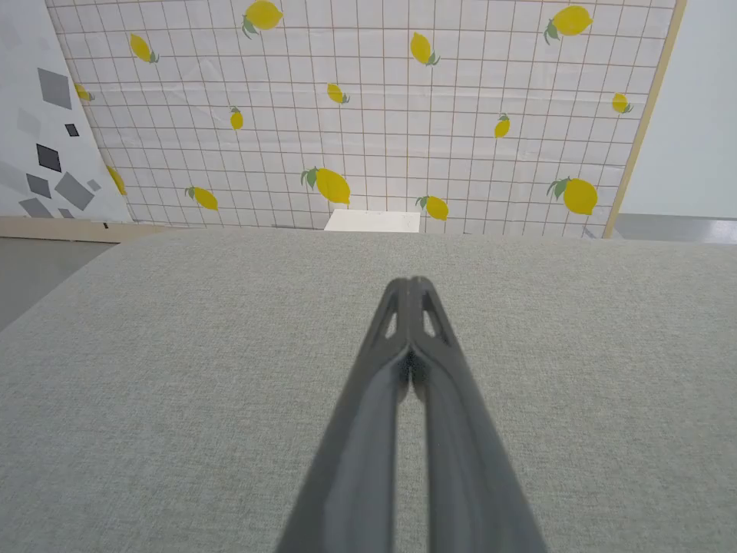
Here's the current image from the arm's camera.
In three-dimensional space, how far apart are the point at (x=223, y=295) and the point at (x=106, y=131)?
~871 mm.
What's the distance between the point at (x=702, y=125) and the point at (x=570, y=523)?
~1162 mm.
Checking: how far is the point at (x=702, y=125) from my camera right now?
~883 mm.
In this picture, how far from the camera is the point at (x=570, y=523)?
~176 mm.
